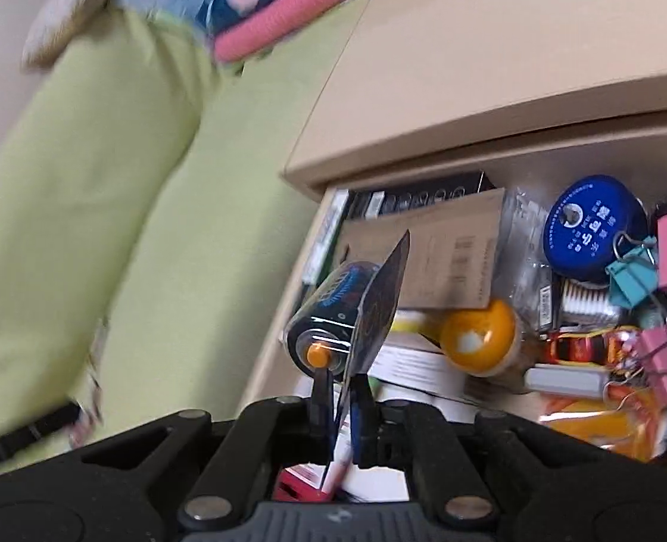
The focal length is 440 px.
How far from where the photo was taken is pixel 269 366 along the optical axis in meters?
0.35

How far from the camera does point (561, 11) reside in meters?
0.23

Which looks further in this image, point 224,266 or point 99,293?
point 99,293

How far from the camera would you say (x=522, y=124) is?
0.23 metres

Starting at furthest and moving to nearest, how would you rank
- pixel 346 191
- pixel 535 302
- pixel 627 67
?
1. pixel 346 191
2. pixel 535 302
3. pixel 627 67

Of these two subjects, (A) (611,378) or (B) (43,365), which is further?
(B) (43,365)

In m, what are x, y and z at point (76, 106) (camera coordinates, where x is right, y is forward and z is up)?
(-0.594, 0.882, 0.378)

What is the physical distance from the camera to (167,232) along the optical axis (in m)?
0.82

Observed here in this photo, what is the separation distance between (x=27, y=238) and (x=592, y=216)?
100.9 centimetres

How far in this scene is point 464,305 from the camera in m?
0.23

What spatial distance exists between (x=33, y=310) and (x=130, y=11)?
761 mm

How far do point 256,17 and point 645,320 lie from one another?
3.195 ft

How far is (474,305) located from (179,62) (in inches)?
42.26

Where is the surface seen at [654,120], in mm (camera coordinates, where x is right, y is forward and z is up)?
(161, 178, 75)

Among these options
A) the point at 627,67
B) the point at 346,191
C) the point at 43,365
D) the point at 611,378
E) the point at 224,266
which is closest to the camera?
the point at 627,67

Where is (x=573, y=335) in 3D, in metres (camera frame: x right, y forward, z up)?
(0.132, 0.225, -0.036)

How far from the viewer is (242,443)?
0.08 meters

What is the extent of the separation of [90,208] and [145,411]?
1.831 feet

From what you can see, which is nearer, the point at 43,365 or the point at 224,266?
the point at 224,266

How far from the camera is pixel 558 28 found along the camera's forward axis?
0.722 ft

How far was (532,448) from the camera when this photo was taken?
7.5 centimetres

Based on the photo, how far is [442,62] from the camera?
0.30 m

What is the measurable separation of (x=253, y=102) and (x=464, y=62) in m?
0.63
